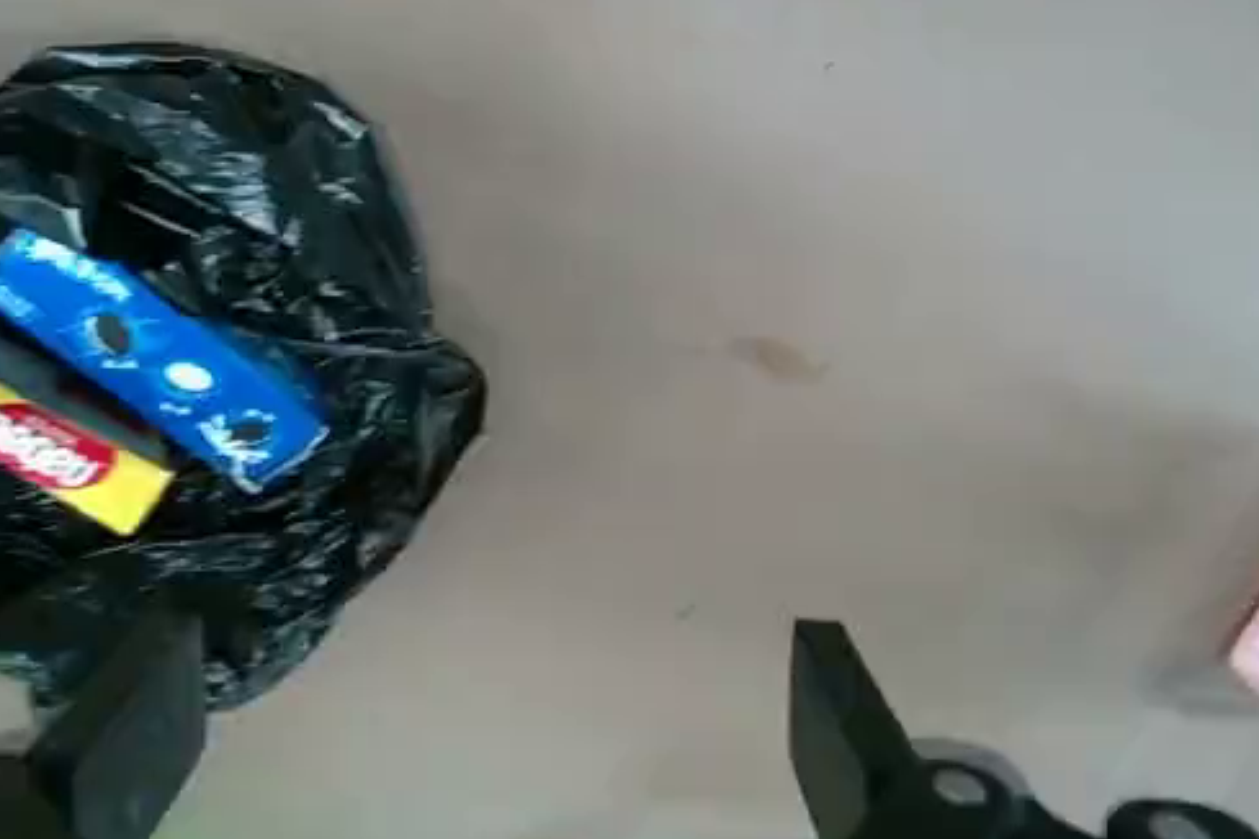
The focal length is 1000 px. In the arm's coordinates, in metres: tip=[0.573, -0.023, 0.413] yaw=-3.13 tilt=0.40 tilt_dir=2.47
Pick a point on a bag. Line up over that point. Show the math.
Bag: at (307, 297)
Where the gripper would land: (312, 147)
Error right in the picture ≈ -0.012 m
Error up in the picture ≈ -0.059 m
Picture right, in the arm's axes = (cos(yaw), sin(yaw)) = (cos(-3.13), sin(-3.13)) = (-1.000, -0.012)
Picture up, in the arm's axes = (-sin(yaw), cos(yaw)) = (0.012, -1.000)
Move = error right × picture right + error up × picture up = -0.012 × (-1.000, -0.012) + (-0.059) × (0.012, -1.000) = (0.011, 0.059) m
Target = tip + move = (0.573, -0.023) + (0.011, 0.059) = (0.584, 0.036) m
Length of the move = √(0.011² + 0.059²) = 0.060 m
Already lined up (within 0.02 m)? 0.060 ≥ 0.02, so no
